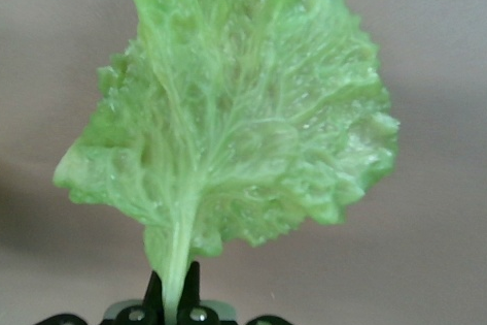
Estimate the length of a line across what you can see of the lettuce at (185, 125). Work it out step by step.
Real size ≈ 11.9 cm
Edge pixels: (82, 203), (345, 6)
Apparent size = √((345 - 82)² + (203 - 6)²) = 329 px
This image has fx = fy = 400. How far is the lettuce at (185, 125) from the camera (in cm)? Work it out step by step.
Distance from the camera = focal length × real size / apparent size = 400 × 11.9 / 329 = 14.5 cm
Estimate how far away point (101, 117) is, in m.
0.146
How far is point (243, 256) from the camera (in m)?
0.214
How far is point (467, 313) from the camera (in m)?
0.220
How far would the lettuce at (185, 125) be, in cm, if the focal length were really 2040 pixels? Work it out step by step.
Distance from the camera = focal length × real size / apparent size = 2040 × 11.9 / 329 = 73.8 cm
